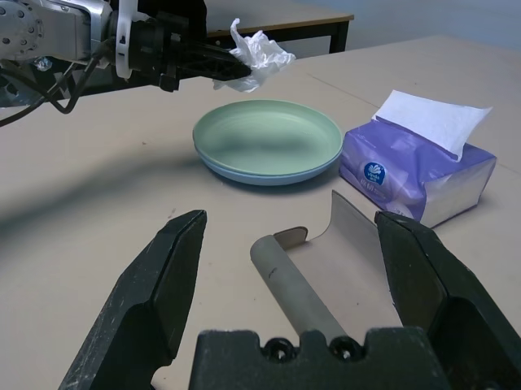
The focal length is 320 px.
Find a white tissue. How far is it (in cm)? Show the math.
Position in the image: (261, 53)
Opposite edges: (248, 91), (265, 35)
Span in the image = sqrt((265 - 248)^2 + (91 - 35)^2) = 59 px
True span ≈ 5.8 cm
Distance from the camera = focal length * true span / span in the image = 320 * 5.8 / 59 = 31.5 cm
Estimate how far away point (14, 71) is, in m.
0.260
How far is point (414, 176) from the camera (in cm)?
29.0
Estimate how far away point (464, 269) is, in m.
0.083
